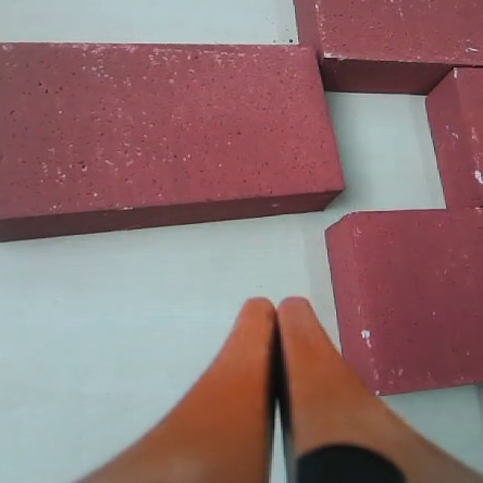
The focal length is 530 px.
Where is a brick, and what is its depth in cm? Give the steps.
Location: (94, 137)
Edge pixels: (155, 45), (155, 225)
Span in pixels = 225 − 45 = 180 px
Physical span ≈ 12.7 cm
Depth = focal length × physical span ÷ span in pixels = 530 × 12.7 ÷ 180 = 37.4 cm
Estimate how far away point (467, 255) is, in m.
0.39
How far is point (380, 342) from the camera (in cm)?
34.8
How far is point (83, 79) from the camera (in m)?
0.36
